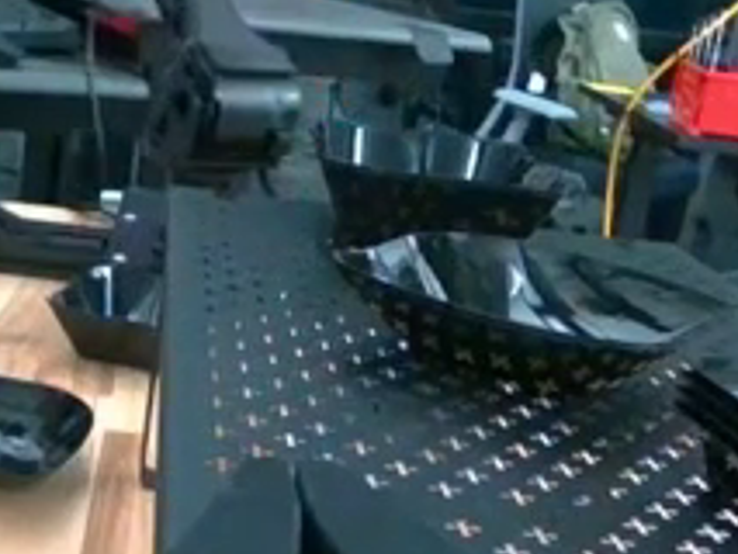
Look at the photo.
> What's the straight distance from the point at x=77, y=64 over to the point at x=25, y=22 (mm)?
Close to 104 millimeters.
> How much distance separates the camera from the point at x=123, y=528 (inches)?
Maybe 17.8 inches.
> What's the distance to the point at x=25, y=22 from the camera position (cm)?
The point at x=25, y=22 sits about 131.3 centimeters away.
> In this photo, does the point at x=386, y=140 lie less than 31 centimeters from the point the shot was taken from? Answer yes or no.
No.
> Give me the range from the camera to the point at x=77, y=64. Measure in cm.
Looks like 127.3 centimeters.
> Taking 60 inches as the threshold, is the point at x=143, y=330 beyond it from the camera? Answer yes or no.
No.
